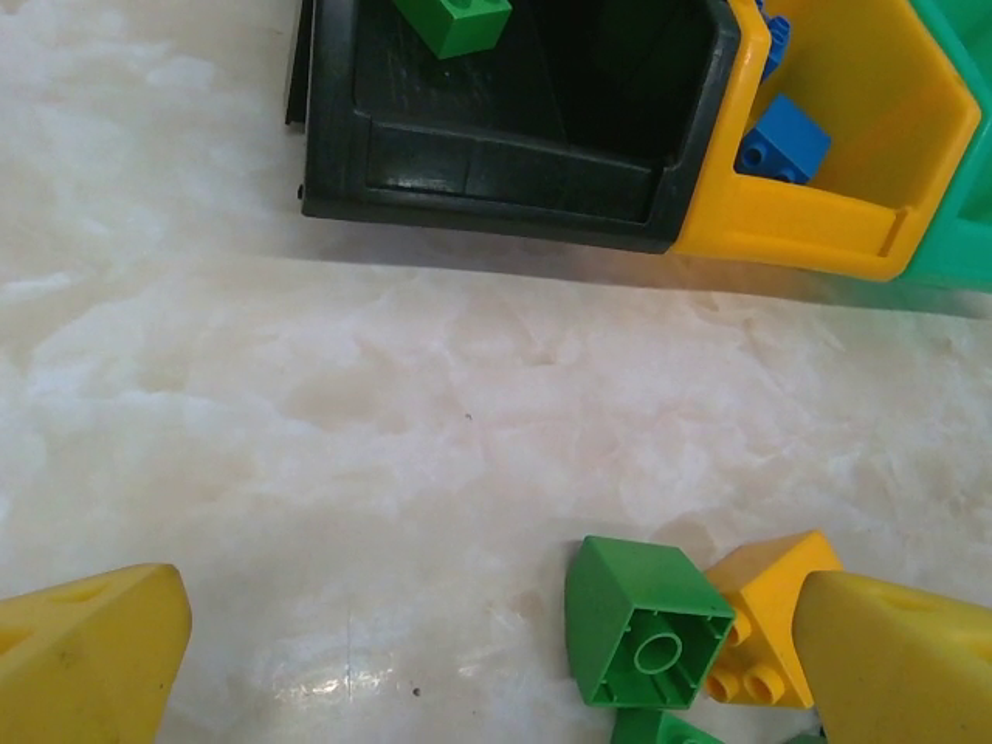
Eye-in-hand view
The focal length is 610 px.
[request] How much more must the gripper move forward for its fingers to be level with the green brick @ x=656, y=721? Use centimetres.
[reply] About 2.7 centimetres
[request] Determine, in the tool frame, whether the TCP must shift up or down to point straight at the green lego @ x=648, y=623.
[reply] Down
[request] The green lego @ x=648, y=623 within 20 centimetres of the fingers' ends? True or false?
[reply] True
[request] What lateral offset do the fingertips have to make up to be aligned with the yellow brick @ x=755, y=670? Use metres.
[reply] Right: 0.068 metres
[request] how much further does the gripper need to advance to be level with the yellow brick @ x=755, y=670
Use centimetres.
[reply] About 3.7 centimetres
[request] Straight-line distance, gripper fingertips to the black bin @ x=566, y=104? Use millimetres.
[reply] About 213 millimetres
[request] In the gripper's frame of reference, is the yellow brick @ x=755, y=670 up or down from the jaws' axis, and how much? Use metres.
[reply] Down: 0.063 metres
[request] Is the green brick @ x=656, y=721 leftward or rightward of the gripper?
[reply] Right
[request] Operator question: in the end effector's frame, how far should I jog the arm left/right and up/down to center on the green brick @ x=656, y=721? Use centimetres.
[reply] Right: 4.1 centimetres and down: 6.9 centimetres
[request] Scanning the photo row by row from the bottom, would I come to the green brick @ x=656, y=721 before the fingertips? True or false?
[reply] True
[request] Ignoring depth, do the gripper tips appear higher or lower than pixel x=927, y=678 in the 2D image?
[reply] Higher
